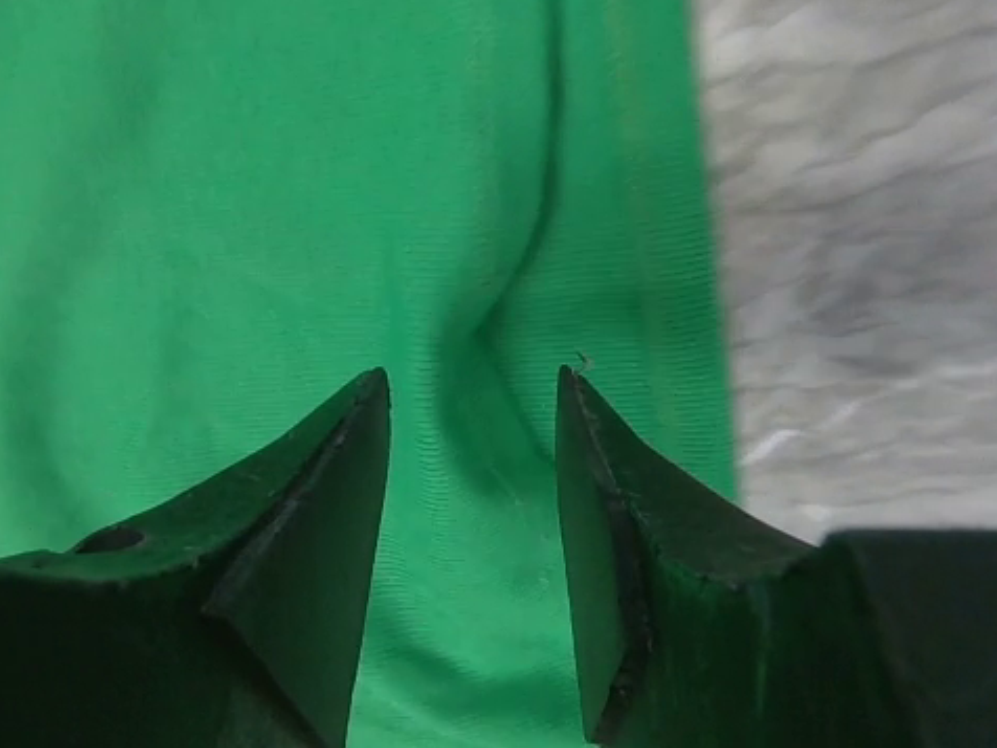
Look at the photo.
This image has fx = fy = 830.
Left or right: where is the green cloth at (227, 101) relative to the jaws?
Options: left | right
left
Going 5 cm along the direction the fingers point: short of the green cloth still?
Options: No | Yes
Yes
